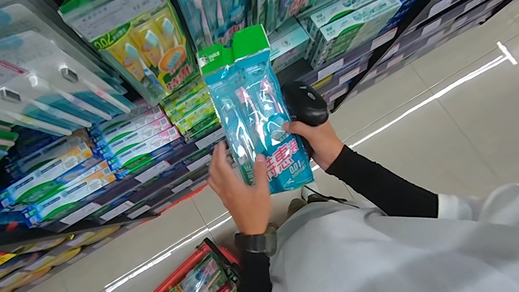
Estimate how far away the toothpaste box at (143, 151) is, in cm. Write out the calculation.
Endpoints: (110, 167), (177, 130)
True span ≈ 19.5 cm
Span in pixels = √((177 - 110)² + (167 - 130)²) = 77 px
Focal length ≈ 250 px
Depth = focal length × true span / span in pixels = 250 × 19.5 / 77 = 63.3 cm
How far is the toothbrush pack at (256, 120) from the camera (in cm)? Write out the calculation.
Endpoints: (235, 32), (290, 190)
True span ≈ 29.1 cm
Span in pixels = √((290 - 235)² + (190 - 32)²) = 167 px
Depth = focal length × true span / span in pixels = 250 × 29.1 / 167 = 43.6 cm
